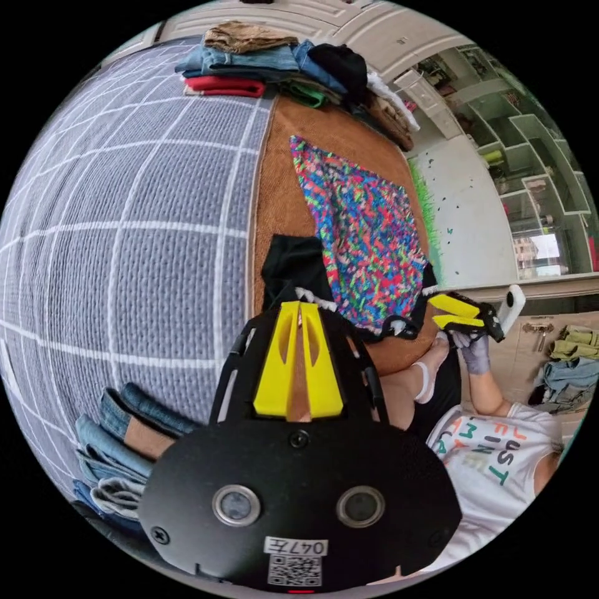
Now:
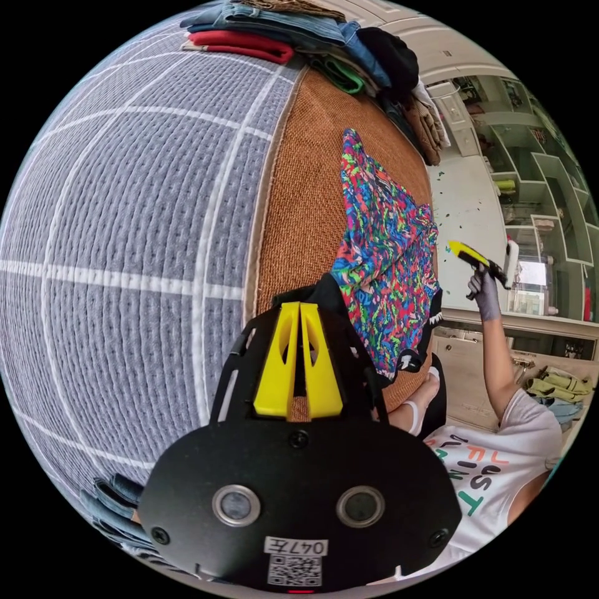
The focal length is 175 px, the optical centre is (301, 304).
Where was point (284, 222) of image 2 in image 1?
[270, 198]
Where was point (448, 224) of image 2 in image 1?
[446, 207]
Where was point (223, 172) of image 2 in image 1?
[231, 175]
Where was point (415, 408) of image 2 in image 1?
[425, 369]
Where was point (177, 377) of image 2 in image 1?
[202, 281]
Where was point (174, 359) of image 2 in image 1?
[202, 269]
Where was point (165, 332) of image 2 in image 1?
[200, 253]
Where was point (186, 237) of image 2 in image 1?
[214, 207]
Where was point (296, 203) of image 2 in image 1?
[277, 188]
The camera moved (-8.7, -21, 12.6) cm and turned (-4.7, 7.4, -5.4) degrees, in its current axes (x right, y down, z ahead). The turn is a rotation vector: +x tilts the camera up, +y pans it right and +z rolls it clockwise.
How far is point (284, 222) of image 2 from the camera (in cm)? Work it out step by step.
Match in image 1: (270, 198)
Lens distortion: too large to triangulate
Depth ≈ 28.9 cm
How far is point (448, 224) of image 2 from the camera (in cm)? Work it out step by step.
Match in image 1: (446, 207)
Lens distortion: too large to triangulate
Depth ≈ 165.0 cm
